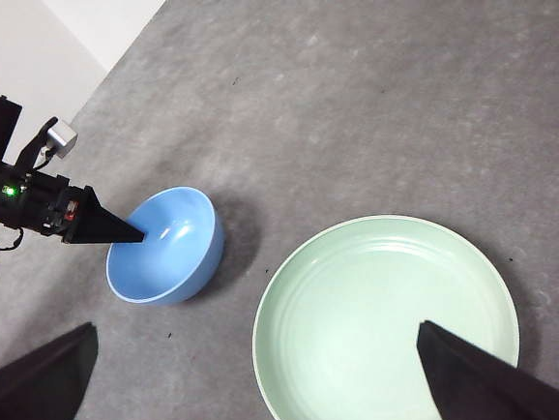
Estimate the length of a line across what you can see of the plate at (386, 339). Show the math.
Actual size: about 19.6 cm
Edge pixels: (252, 339), (518, 339)
Size in pixels = 518 - 252 = 266 px
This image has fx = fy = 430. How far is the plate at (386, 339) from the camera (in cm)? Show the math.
Depth = focal length * actual size / size in pixels = 430 * 19.6 / 266 = 31.7 cm
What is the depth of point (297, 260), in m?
0.398
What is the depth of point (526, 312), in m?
0.316
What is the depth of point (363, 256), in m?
0.388
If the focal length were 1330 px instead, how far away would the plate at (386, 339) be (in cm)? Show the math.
Depth = focal length * actual size / size in pixels = 1330 * 19.6 / 266 = 98.0 cm
